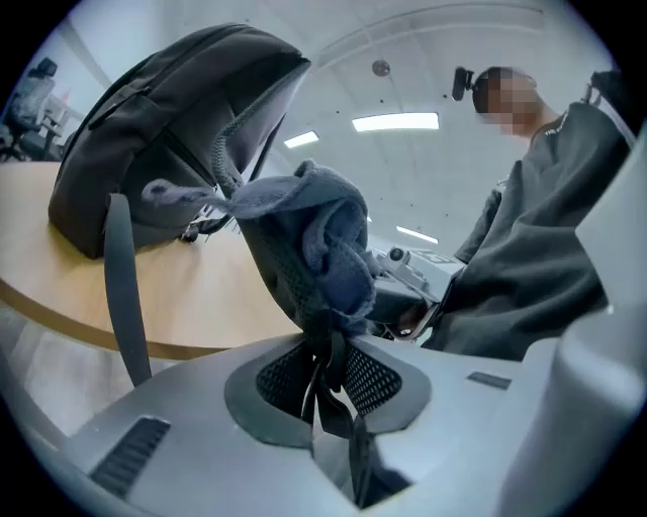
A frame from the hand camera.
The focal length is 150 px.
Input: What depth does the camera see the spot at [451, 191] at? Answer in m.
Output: 2.718 metres
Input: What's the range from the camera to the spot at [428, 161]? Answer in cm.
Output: 246.7 centimetres
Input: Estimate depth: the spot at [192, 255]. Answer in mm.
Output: 284 millimetres
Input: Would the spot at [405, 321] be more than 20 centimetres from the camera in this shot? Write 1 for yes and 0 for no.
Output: 0
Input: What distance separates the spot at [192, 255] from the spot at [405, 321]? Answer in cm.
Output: 41.3 centimetres
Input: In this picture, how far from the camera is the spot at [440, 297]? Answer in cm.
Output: 12.8 centimetres
